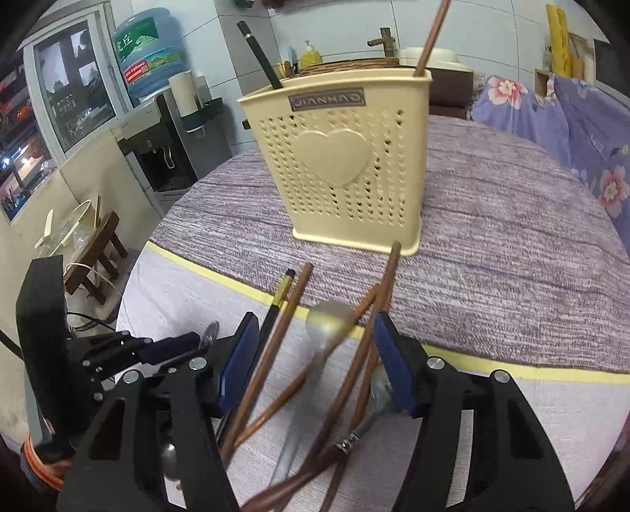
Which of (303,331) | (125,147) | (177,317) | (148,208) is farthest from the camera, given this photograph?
(148,208)

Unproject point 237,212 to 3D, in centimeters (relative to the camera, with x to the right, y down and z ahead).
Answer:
(-11.0, -5.9, 32.3)

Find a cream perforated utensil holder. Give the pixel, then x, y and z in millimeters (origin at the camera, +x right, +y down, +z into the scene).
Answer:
[347, 169], at (23, -62, 171)

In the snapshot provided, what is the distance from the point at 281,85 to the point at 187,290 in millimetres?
235

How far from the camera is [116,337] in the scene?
5.50 inches

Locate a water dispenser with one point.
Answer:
(169,146)

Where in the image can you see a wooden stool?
(95, 252)

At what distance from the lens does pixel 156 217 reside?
3.253 feet

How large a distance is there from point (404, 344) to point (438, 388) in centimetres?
2.8

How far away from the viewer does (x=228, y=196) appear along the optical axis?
367 mm

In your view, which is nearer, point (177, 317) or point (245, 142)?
point (177, 317)

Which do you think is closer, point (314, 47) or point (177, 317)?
point (177, 317)

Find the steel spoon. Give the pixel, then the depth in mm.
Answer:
(327, 323), 185 mm

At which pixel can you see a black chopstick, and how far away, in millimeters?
[260,55], 164 millimeters

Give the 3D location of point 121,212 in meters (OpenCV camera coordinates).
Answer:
(-0.857, -0.187, 0.806)

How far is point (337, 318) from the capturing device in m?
0.19

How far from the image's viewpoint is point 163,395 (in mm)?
55

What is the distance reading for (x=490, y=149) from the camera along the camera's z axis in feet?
1.05

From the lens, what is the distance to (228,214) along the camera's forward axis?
0.32 m

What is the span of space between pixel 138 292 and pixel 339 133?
30.8 cm

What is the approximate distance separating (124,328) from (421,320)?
0.33 metres

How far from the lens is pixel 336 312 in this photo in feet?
0.62

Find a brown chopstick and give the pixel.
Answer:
[431,39]
